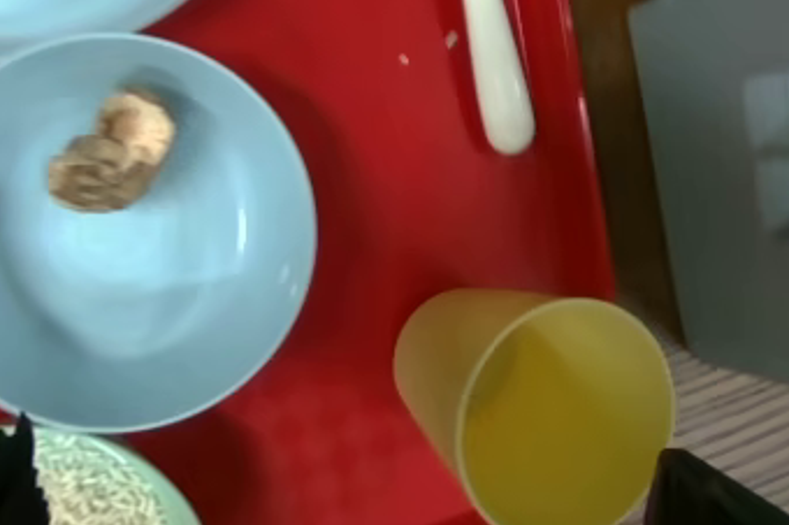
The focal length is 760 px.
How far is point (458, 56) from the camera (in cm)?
29.6
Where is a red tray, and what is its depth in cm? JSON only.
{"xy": [312, 477], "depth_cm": 29.4}
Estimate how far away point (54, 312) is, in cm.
25.5
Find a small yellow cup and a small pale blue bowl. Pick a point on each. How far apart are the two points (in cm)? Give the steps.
Small yellow cup: at (534, 377), depth: about 27.7 cm
Small pale blue bowl: at (110, 314), depth: about 26.1 cm
Offset across the image: about 15.3 cm
Depth offset = 27.7 - 26.1 = 1.6 cm
Total distance = sqrt(offset across the image^2 + depth offset^2) = sqrt(15.3^2 + 1.6^2) = 15.4 cm
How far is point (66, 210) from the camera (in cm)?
25.4
